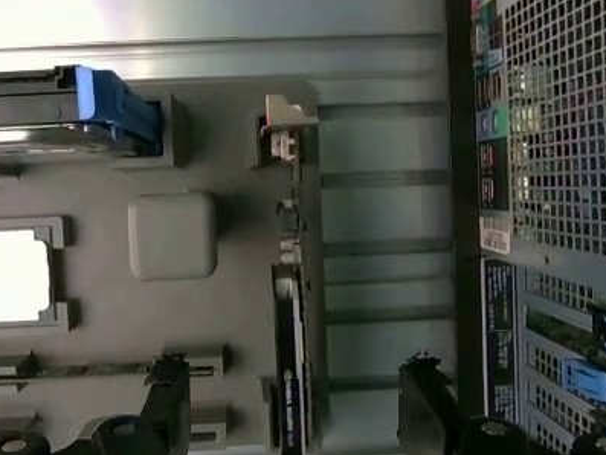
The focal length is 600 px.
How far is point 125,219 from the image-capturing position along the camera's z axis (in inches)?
13.18

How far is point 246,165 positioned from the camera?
0.339m

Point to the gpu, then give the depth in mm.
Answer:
[289, 361], 273 mm

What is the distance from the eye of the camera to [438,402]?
0.416ft

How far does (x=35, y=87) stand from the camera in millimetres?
184

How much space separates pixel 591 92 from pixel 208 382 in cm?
24.3

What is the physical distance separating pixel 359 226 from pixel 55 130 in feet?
0.661

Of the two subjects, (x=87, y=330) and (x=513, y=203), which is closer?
(x=513, y=203)

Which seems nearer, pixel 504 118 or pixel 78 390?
pixel 504 118

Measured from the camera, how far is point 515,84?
0.288 meters

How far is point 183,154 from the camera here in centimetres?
32.6

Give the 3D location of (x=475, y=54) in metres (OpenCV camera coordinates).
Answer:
(0.093, -0.094, 0.327)

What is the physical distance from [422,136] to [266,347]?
0.151 m

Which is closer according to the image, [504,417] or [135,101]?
[135,101]

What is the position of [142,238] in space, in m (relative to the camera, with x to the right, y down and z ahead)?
(-0.054, 0.004, 0.199)

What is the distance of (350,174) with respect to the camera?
1.147 feet

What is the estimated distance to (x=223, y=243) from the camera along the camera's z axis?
34.2 centimetres

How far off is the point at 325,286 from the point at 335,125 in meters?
0.093
